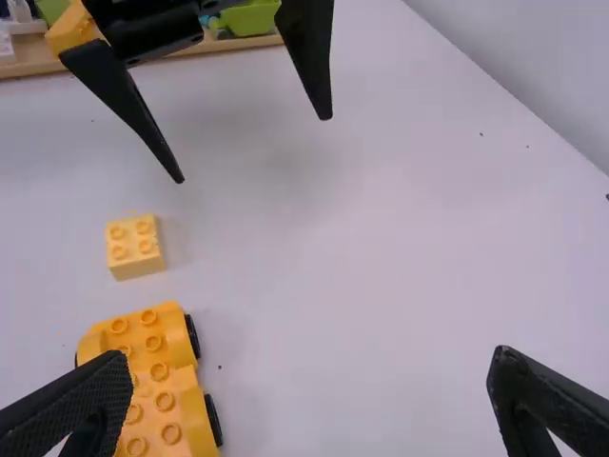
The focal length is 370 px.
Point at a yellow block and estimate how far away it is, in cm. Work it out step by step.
Pixel: (134, 252)
Endpoints: (127, 218), (138, 276)
Size in the image = √((138 − 127)² + (276 − 218)²) = 59 px
Physical size ≈ 4.0 cm
Depth = focal length × physical size ÷ size in the image = 370 × 4.0 ÷ 59 = 25.1 cm
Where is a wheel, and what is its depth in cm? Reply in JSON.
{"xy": [212, 414], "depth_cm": 19.4}
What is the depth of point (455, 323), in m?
0.254
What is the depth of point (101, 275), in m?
0.248
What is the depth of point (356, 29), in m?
0.487
